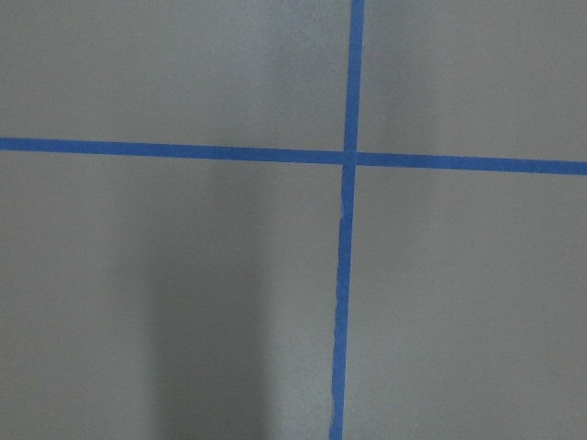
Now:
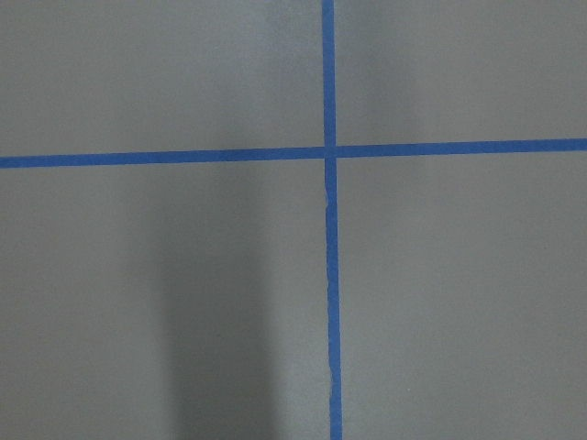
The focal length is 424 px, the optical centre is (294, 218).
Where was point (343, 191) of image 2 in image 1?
[360, 202]
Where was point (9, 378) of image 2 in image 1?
out of view
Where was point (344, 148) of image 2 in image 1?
[365, 155]
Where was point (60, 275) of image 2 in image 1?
[39, 273]
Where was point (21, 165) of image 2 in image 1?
[2, 147]
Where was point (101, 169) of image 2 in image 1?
[92, 158]
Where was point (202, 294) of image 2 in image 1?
[196, 305]
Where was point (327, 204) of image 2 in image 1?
[342, 216]
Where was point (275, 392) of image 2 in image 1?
[270, 418]
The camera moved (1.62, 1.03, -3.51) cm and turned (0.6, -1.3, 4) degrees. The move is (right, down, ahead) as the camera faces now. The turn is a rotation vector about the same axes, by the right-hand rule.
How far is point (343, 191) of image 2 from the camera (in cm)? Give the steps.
Same point in image 1: (360, 202)
Lens distortion: small
With the camera's turn undone = (360, 202) rotated by (-0.6, 1.3, -4) degrees = (369, 201)
Disparity in x = 369 - 343 = 26 px
Pixels from centre = 369 - 294 = 75 px
Depth = (focal length × move right - pixels from centre × move ahead) / disparity = (424 × 1.62 - 75 × (-3.51)) / 26 = (686.88 - (-263.25)) / 26 = 950.13 / 26 = 36.5 cm
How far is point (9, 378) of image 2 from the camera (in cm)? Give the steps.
Same point in image 1: out of view, so can't triangulate
Depth ≈ 36.9 cm
